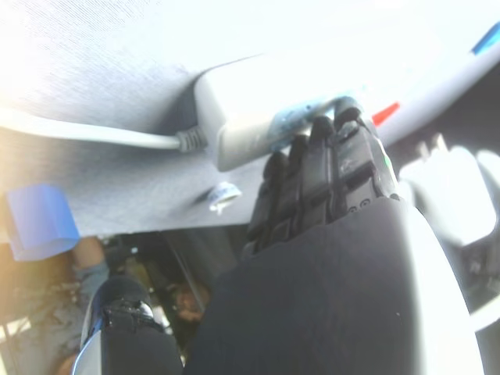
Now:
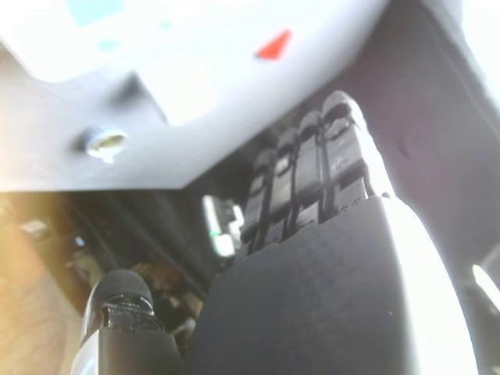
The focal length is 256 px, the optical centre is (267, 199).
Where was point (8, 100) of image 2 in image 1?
[173, 173]
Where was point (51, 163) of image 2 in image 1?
[173, 212]
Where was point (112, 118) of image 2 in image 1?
[233, 179]
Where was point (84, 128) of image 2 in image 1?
[210, 187]
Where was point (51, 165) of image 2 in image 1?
[173, 213]
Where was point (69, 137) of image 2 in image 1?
[196, 193]
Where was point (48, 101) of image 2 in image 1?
[198, 171]
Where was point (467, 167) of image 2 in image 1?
out of view
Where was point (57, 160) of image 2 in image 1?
[178, 209]
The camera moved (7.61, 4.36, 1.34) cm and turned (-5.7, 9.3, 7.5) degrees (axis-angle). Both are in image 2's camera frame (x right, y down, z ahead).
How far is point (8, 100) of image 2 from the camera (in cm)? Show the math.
Match in image 1: (173, 173)
Lens distortion: too large to triangulate
Estimated depth ≈ 18.6 cm
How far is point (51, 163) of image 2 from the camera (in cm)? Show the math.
Match in image 1: (173, 212)
Lens distortion: small
With the camera's turn undone = (173, 212) rotated by (5.7, -9.3, -7.5) degrees = (124, 202)
Parallax in x = 124 - 51 = 73 px
Pixels from centre = 124 - 267 = -143 px
Depth = (focal length · move right - pixels from centre · move ahead) / parallax = (256 · 7.61 - (-143) · 1.34) / 73 = (1948.16 - (-191.62)) / 73 = 2139.78 / 73 = 29.3 cm
